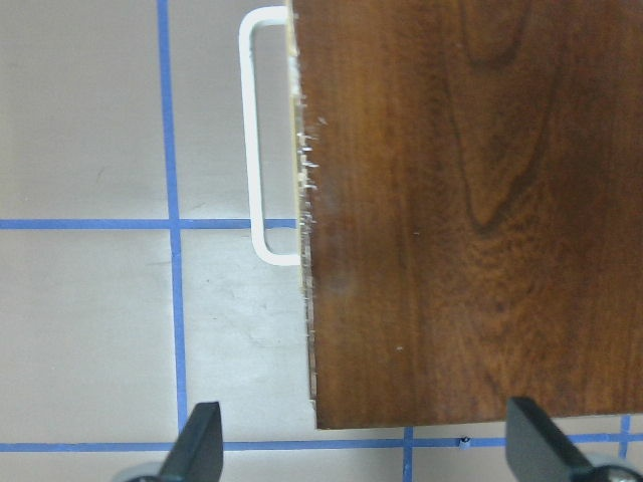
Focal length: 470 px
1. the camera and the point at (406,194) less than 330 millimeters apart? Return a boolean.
true
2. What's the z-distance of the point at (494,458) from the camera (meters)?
0.510 meters
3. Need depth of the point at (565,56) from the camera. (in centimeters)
25.2 centimeters
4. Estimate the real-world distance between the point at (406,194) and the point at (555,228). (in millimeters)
88 millimeters
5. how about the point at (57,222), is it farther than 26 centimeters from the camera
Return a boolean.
true
